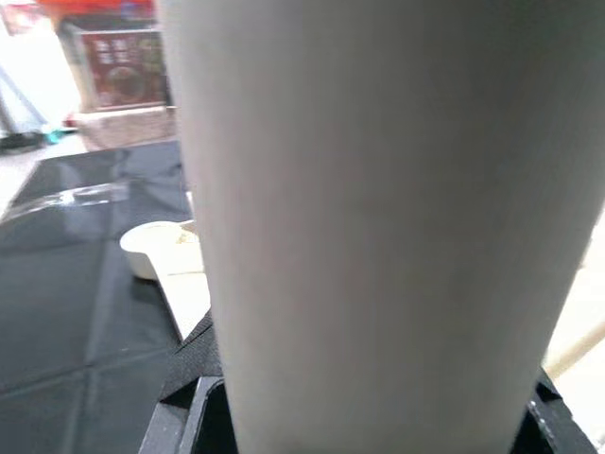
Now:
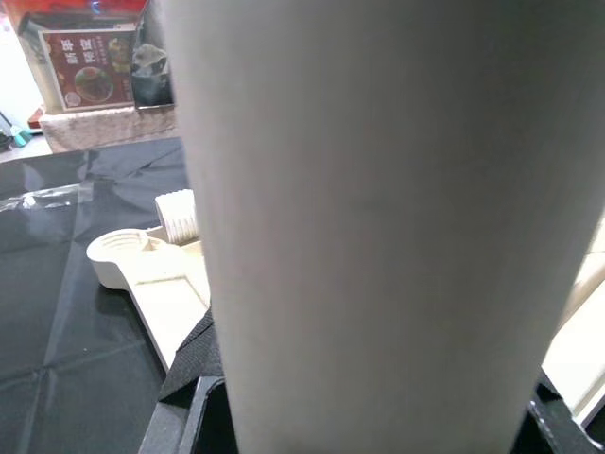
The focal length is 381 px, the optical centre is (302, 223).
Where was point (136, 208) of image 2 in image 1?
[170, 206]
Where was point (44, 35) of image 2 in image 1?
[80, 36]
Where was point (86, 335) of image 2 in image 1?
[124, 335]
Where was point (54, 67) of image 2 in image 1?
[89, 67]
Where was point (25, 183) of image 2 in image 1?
[61, 181]
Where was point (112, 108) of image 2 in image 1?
[143, 107]
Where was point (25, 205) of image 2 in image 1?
[62, 203]
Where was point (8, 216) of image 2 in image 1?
[46, 213]
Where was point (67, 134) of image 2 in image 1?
[100, 133]
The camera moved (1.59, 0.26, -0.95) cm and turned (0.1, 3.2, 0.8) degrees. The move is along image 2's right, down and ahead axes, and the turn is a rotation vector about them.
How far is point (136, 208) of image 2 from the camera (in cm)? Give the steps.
Same point in image 1: (170, 206)
Lens distortion: small
Without the rotation = (170, 206) rotated by (-0.1, -3.2, -0.8) degrees = (145, 208)
Parallax in x = 145 - 136 = 9 px, too small to triangulate
Depth: about 48.9 cm
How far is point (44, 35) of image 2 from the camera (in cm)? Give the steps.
Same point in image 1: (80, 36)
Lens distortion: small
Without the rotation = (80, 36) rotated by (-0.1, -3.2, -0.8) degrees = (48, 34)
Parallax in x = 48 - 44 = 4 px, too small to triangulate
Depth: about 92.6 cm
